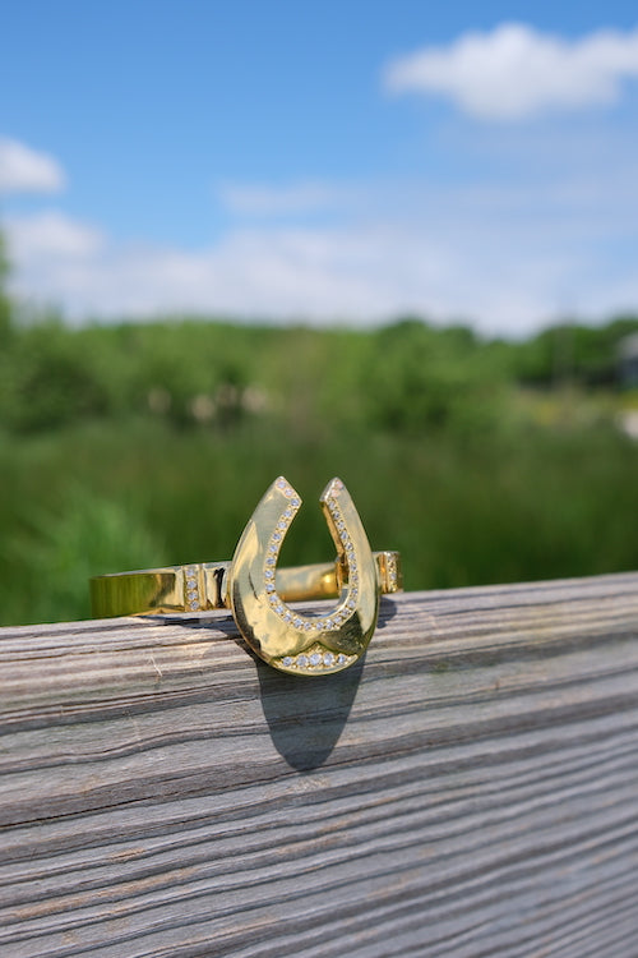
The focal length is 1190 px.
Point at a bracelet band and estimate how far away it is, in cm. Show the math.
Location: (216, 585)
Edge pixels: (91, 595), (400, 572)
Size in the image = √((400 − 91)² + (595 − 572)²) = 310 px
True size ≈ 6.0 cm
Depth = focal length × true size / size in the image = 1190 × 6.0 / 310 = 23.0 cm
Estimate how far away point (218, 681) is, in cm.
19.7
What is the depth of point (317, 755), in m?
0.208
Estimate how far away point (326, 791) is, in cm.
21.0
